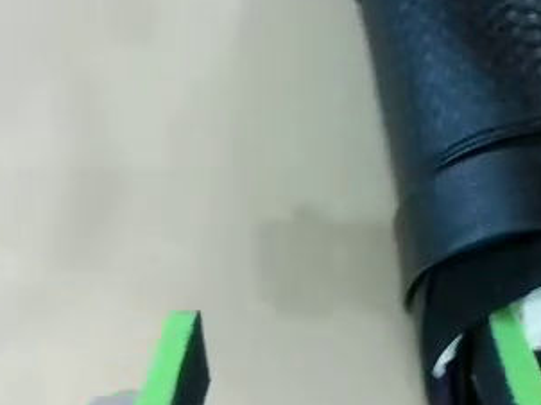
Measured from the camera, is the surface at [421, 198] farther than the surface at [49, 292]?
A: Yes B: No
B
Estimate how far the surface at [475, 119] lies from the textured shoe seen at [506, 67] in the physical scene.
0.016 m.
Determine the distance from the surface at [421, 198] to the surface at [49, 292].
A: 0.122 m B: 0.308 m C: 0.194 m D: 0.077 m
C
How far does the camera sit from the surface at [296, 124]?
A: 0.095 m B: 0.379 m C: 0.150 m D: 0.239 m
D
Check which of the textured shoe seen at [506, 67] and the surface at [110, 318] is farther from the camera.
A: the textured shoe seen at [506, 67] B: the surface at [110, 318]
B
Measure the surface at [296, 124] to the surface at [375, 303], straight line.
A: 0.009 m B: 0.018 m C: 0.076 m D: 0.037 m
C
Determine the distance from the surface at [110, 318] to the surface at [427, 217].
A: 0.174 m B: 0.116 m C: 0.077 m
A
